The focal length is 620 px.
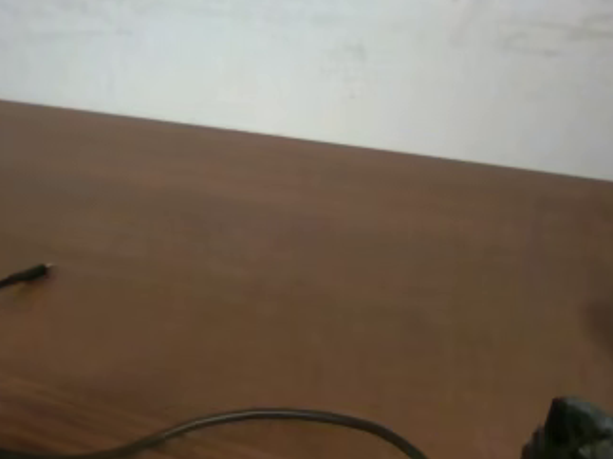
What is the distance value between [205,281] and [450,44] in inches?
12.80

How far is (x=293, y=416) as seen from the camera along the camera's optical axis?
12.90 inches

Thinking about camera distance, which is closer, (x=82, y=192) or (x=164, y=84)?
(x=82, y=192)

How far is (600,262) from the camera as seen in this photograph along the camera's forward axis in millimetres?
481

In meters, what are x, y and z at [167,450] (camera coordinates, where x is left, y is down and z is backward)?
(0.068, 0.108, -0.303)

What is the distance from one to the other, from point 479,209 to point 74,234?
0.334 m

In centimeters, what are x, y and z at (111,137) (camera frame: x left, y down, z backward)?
(20.5, -9.6, -62.5)

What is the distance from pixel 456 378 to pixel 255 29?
392mm

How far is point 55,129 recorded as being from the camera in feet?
2.071

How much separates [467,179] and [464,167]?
2.4cm

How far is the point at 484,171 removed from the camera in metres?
0.605

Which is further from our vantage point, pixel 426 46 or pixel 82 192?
pixel 426 46

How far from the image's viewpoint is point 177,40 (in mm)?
621

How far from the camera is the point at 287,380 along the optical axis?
1.148 feet

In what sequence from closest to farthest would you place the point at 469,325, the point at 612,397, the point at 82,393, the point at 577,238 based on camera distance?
1. the point at 82,393
2. the point at 612,397
3. the point at 469,325
4. the point at 577,238

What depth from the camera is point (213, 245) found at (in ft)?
1.521

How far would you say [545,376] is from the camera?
371 millimetres

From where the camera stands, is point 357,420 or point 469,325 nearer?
point 357,420

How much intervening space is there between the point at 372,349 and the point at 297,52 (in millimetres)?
339

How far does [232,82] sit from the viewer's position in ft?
2.074

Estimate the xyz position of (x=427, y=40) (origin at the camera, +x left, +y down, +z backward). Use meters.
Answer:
(-0.112, -0.176, -0.574)

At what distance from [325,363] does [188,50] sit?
39.3 cm

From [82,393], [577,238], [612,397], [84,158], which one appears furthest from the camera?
[84,158]
